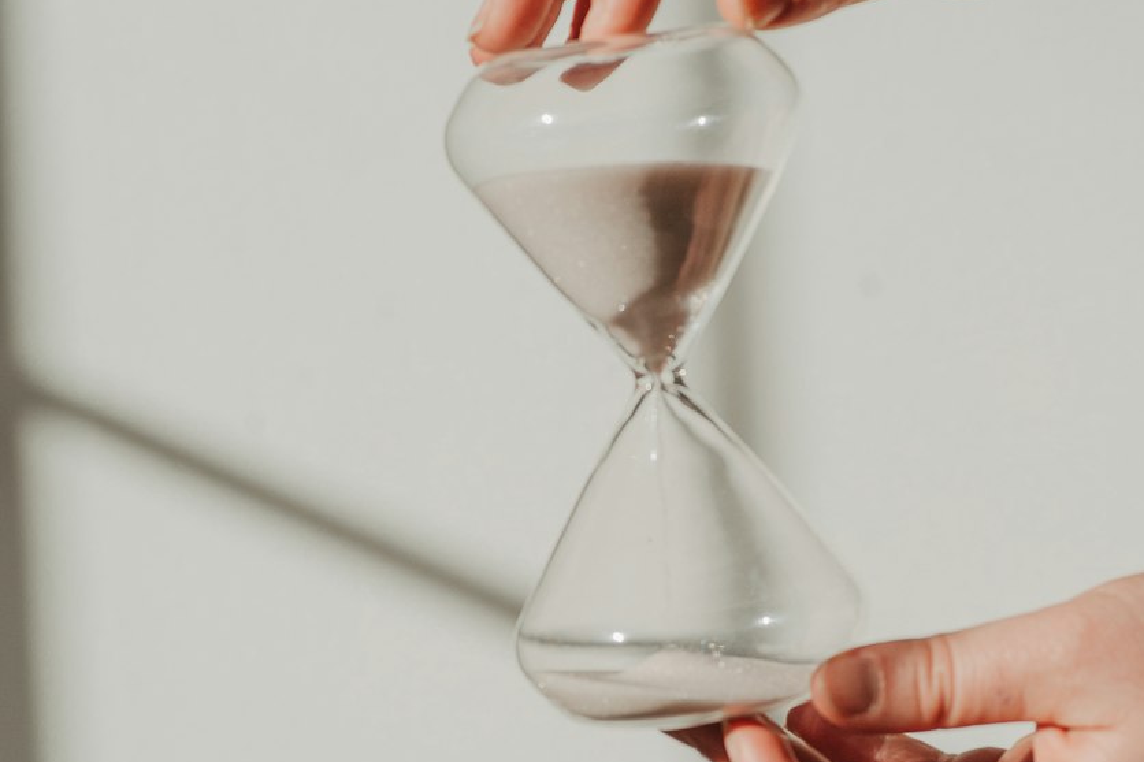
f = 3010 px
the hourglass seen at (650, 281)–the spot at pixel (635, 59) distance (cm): 5.2
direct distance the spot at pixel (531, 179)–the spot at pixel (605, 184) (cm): 1.8
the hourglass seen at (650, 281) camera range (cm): 68.3
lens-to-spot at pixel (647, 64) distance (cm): 65.8
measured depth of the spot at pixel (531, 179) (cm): 66.9
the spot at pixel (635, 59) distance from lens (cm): 66.0
